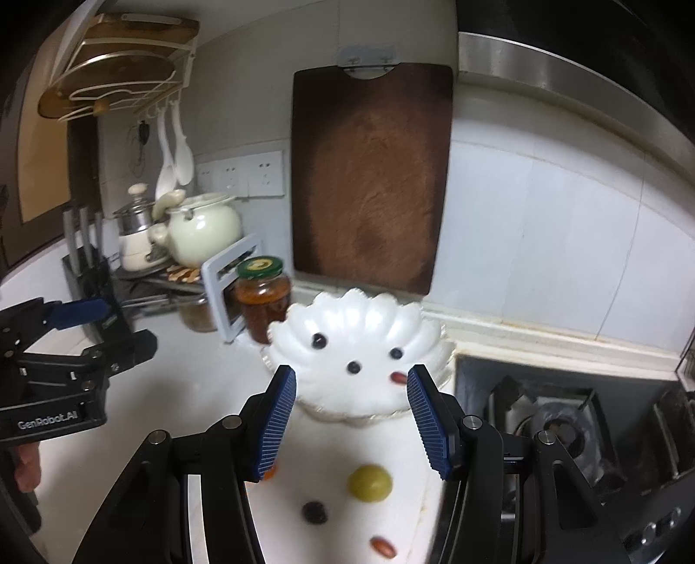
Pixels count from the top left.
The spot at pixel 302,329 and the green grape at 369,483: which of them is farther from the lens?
The spot at pixel 302,329
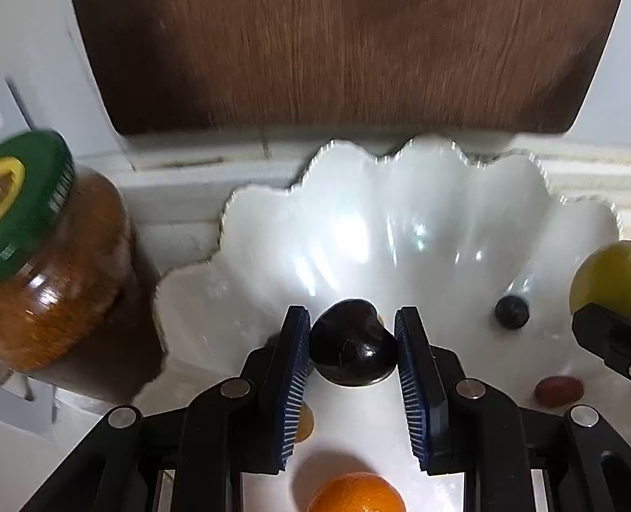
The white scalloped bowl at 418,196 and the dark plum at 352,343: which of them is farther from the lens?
The white scalloped bowl
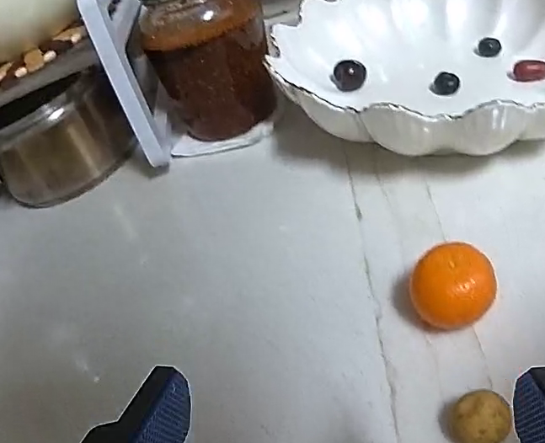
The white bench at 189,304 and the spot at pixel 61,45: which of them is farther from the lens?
The spot at pixel 61,45
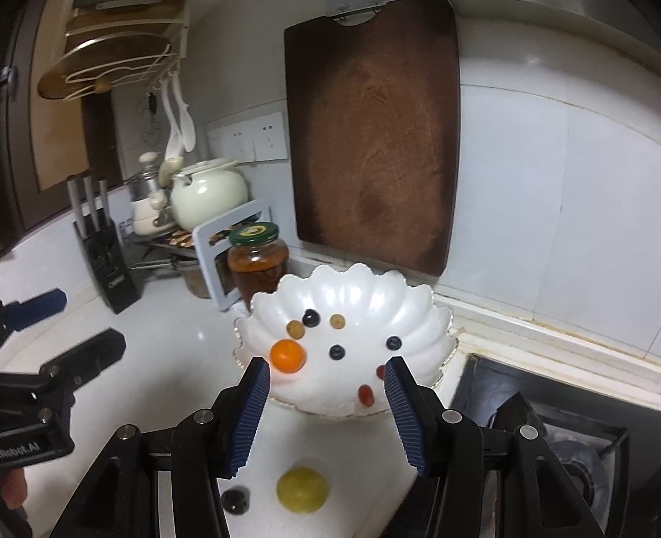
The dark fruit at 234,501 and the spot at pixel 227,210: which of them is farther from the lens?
The spot at pixel 227,210
